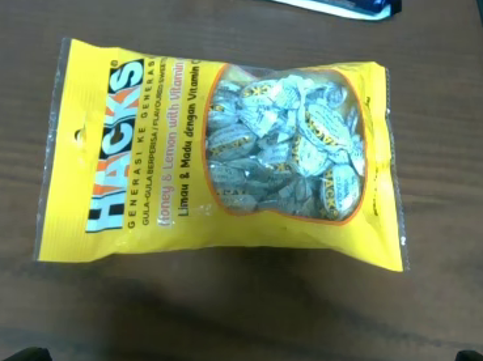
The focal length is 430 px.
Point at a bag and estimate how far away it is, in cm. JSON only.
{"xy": [211, 154], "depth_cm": 18.6}
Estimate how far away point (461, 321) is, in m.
0.206
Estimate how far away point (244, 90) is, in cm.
19.6
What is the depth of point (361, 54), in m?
0.258
